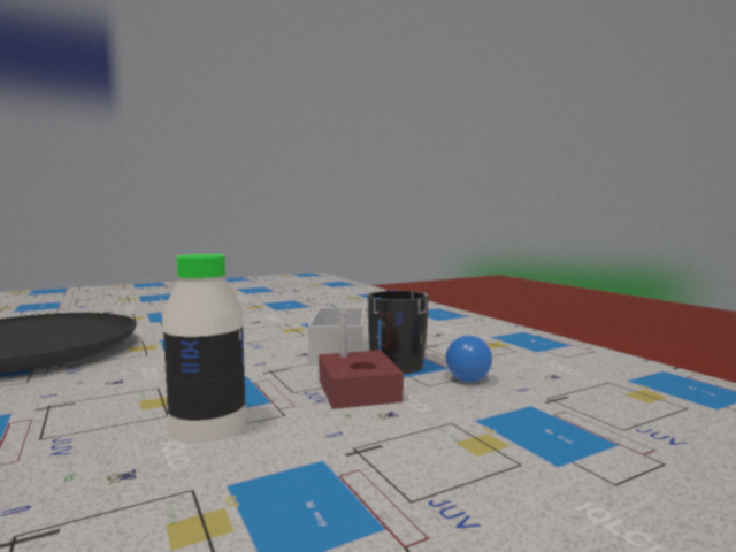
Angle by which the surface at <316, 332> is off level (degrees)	90
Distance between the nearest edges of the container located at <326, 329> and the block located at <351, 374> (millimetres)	31
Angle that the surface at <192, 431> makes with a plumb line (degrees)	0
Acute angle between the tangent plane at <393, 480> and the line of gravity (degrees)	90
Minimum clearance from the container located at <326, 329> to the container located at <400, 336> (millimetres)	5
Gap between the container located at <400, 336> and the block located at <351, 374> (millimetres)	5
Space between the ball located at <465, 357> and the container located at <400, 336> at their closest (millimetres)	25
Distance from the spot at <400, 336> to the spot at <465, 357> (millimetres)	60
